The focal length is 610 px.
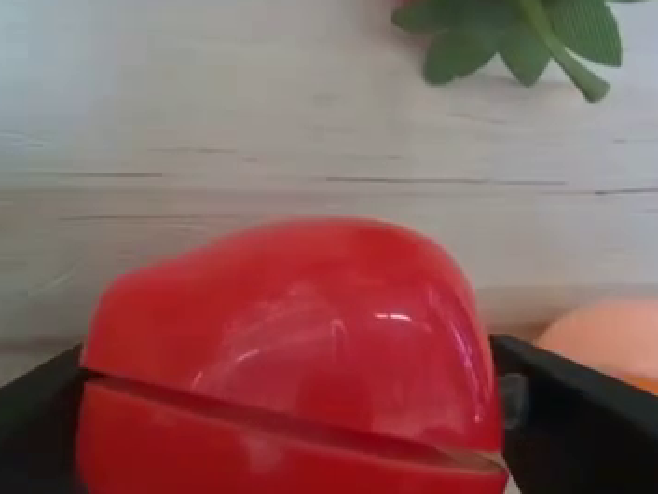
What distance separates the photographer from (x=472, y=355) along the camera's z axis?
0.081m

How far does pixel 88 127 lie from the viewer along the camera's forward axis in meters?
0.103

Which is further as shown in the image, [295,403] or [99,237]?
[99,237]

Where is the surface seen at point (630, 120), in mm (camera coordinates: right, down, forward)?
(67, -29, 148)

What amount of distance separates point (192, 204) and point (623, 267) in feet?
0.332

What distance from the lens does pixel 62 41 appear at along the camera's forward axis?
100 millimetres

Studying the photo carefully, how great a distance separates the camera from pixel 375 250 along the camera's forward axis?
8.3 cm

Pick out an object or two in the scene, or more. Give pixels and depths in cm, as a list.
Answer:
- red toy fruit [291, 390]: 7.4 cm

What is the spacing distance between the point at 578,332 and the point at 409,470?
58 millimetres

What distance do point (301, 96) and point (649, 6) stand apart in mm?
86

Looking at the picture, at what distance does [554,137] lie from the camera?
0.461 feet

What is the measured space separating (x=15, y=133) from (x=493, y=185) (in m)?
0.096

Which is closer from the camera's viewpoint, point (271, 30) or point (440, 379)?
point (440, 379)

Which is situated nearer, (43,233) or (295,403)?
(295,403)

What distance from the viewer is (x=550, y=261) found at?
14.3cm

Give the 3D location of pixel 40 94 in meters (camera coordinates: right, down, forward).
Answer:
(-0.050, -0.027, 0.099)

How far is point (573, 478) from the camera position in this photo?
8.8 cm

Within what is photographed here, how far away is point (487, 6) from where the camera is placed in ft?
0.362
